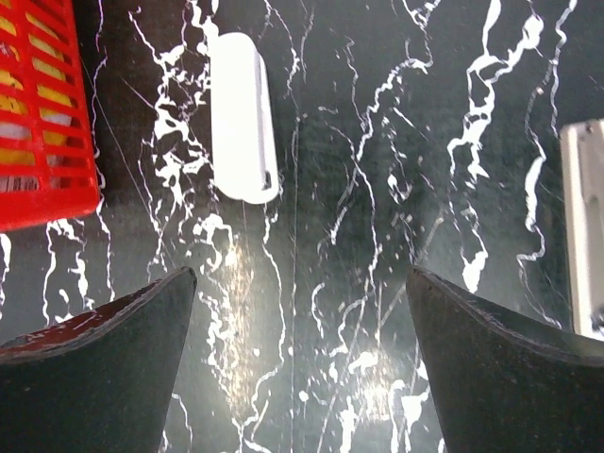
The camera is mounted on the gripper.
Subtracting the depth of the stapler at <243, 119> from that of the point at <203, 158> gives 2.0 in.
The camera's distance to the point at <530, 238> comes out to 9.9 in.
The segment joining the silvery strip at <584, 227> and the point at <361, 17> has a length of 8.0 in.
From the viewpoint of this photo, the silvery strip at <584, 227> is 9.2 in away.
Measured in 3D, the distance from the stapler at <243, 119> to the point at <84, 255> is 7.1 in.
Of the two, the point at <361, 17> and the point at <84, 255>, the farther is the point at <84, 255>.
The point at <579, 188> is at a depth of 9.2 in.
